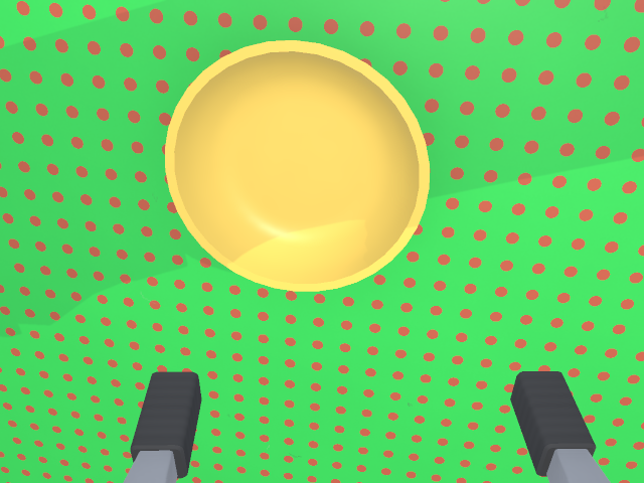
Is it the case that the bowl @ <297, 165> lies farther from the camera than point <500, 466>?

no

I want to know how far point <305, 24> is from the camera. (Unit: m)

0.181 m

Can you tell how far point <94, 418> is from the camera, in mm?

271 mm

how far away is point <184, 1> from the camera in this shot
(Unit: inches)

7.2 in

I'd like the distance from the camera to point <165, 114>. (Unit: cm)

20.0 cm

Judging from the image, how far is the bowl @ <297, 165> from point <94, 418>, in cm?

15.7 cm

